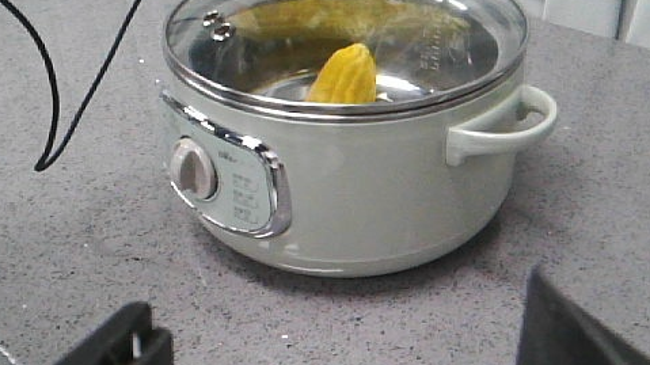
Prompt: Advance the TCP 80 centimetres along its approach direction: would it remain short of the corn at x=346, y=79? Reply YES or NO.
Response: NO.

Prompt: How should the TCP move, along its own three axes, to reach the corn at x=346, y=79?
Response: Right: 0.7 centimetres, then down: 4.2 centimetres, then forward: 37.1 centimetres.

